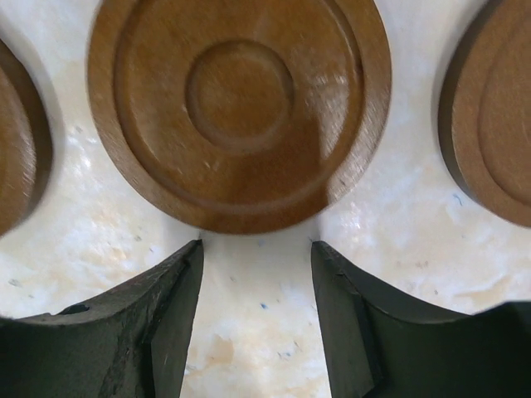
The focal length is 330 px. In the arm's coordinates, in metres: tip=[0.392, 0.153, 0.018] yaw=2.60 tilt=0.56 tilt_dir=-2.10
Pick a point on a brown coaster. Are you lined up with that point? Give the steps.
Brown coaster: at (241, 111)
Spot straight below the gripper: (257, 244)
Offset right in the picture ≈ -0.006 m
Offset up in the picture ≈ 0.059 m
Picture right, in the arm's axes = (cos(yaw), sin(yaw)) = (cos(2.60), sin(2.60)) = (-0.857, 0.516)
Picture up, in the arm's axes = (-sin(yaw), cos(yaw)) = (-0.516, -0.857)
Move = offset right × picture right + offset up × picture up = -0.006 × (-0.857, 0.516) + 0.059 × (-0.516, -0.857) = (-0.025, -0.054) m
Goal = tip + move = (0.392, 0.153) + (-0.025, -0.054) = (0.367, 0.099) m
Distance to move = √((-0.025)² + (-0.054)²) = 0.060 m
Lined up (within 0.02 m)? 0.060 ≥ 0.02, so no
